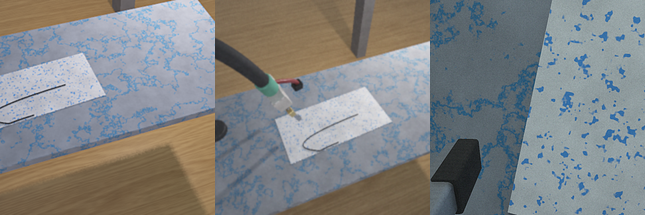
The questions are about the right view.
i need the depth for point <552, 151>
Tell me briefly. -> Looks like 6.6 in.
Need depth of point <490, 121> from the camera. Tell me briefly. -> Approximately 6.9 in.
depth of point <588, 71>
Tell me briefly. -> Somewhere near 6.2 in.
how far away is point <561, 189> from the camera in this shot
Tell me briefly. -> That's 6.7 in.
